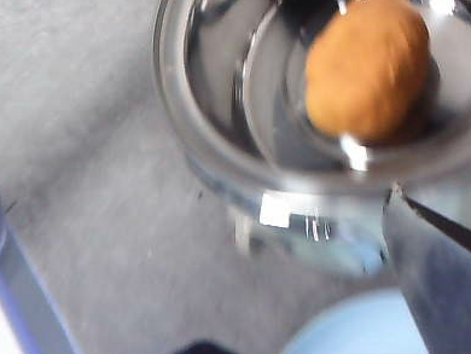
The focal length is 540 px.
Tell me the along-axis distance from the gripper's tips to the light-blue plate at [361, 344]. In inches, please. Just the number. 5.2
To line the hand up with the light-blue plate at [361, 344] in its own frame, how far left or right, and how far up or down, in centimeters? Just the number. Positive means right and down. [+9.8, +18.0]
